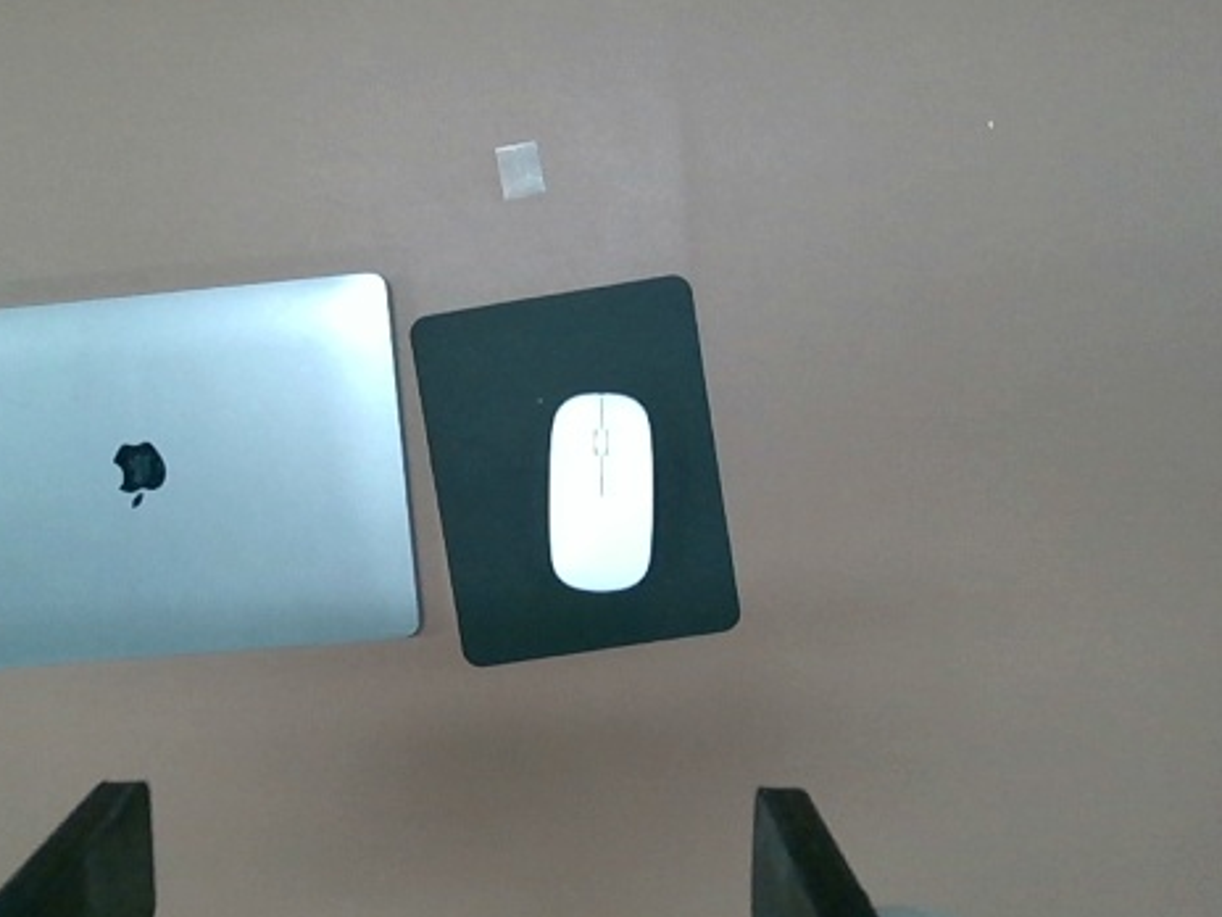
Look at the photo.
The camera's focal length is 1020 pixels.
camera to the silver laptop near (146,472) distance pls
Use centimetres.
59.0 cm.
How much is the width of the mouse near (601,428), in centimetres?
5.8 cm.
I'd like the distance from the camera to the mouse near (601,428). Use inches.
22.8 in.
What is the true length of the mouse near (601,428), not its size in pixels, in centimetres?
11.3 cm.
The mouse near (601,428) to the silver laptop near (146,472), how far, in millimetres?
264 mm.
